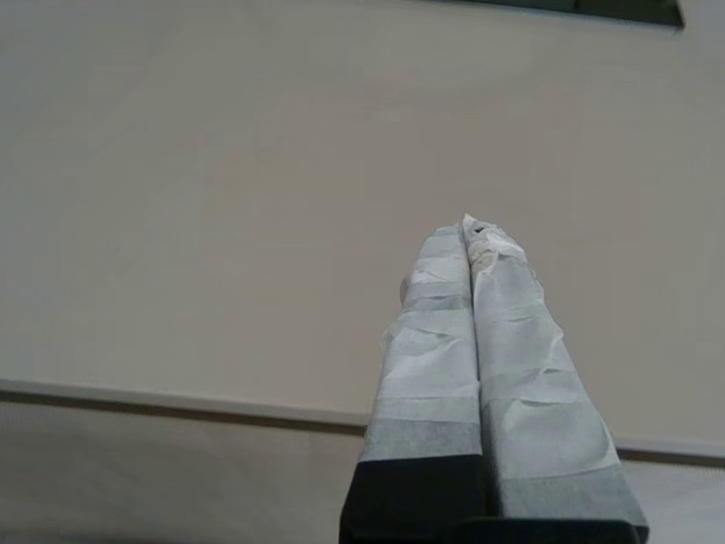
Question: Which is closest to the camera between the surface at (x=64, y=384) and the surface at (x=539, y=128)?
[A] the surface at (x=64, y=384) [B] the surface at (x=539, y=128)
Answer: A

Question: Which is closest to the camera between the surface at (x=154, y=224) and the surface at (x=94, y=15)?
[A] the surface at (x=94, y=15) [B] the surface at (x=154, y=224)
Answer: B

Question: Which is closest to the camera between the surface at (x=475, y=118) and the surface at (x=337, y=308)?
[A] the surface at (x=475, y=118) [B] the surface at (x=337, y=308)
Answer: B

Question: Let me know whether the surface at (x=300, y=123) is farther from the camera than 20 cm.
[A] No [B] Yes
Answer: B

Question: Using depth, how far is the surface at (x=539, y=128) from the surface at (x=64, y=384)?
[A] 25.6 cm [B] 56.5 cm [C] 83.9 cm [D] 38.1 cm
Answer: A

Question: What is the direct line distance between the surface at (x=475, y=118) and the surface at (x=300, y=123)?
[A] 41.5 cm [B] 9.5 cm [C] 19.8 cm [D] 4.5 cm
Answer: B

